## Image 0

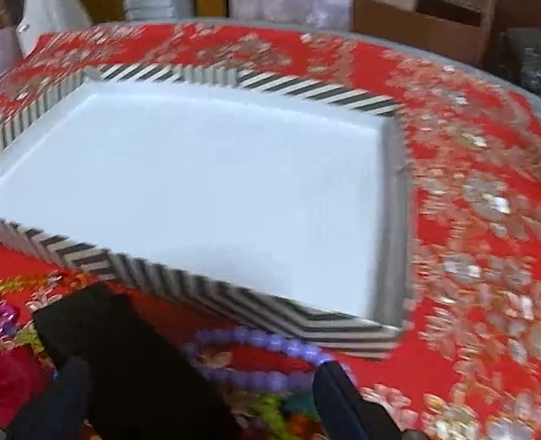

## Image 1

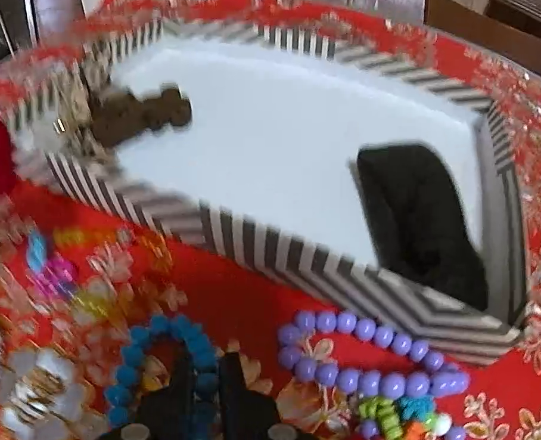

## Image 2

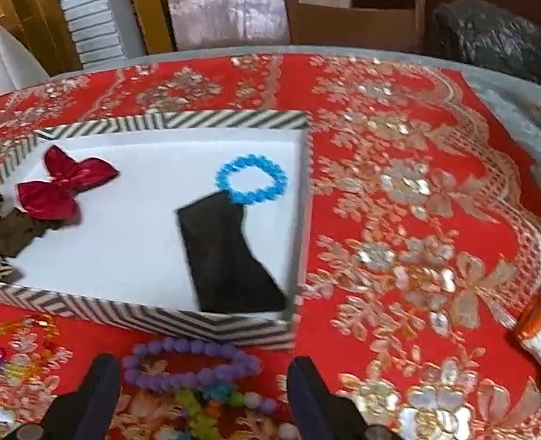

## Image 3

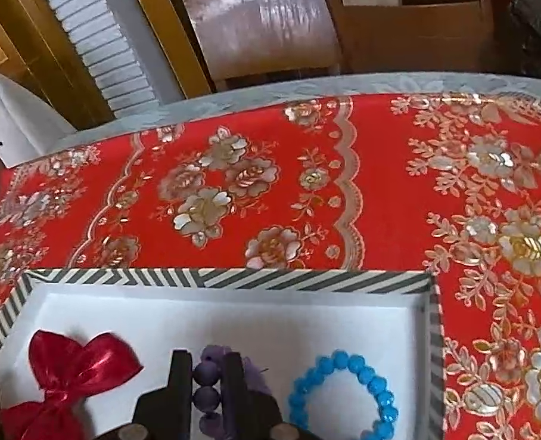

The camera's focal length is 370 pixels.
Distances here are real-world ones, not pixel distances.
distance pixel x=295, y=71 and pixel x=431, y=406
They're about 83.5 centimeters apart.
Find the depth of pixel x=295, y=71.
Roughly 85.3 centimeters from the viewpoint.
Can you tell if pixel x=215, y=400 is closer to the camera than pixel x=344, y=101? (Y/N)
Y
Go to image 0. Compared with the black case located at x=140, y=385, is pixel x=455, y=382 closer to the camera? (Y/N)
N
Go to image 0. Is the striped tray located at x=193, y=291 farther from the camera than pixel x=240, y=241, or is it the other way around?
Pixel x=240, y=241 sits farther back.
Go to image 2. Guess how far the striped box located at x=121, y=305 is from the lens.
About 19.3 centimeters.
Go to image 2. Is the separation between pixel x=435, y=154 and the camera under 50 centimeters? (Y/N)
Y
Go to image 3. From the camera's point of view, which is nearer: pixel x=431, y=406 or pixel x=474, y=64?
It's pixel x=431, y=406.
